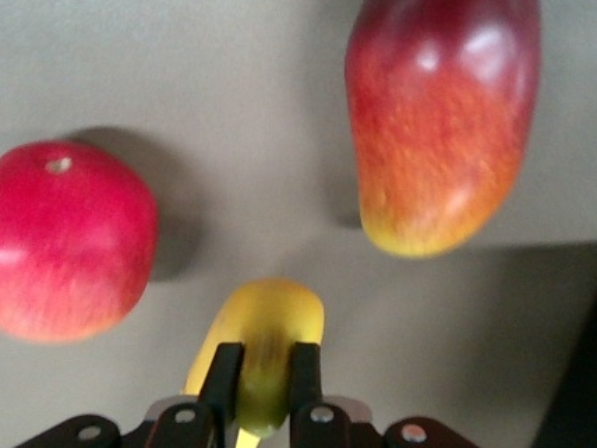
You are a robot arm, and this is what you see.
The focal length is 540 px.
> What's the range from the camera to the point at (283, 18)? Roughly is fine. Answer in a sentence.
That's 214 millimeters.
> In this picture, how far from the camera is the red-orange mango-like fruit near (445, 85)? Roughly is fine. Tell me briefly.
Looks like 168 millimeters.
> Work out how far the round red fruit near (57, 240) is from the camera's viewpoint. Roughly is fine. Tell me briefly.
About 188 millimeters.
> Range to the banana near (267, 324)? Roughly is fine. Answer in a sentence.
The camera is 172 millimeters from the banana near (267, 324).
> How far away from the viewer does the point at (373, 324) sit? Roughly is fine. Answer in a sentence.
It's roughly 277 millimeters from the lens.
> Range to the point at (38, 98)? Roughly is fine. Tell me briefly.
Close to 234 millimeters.
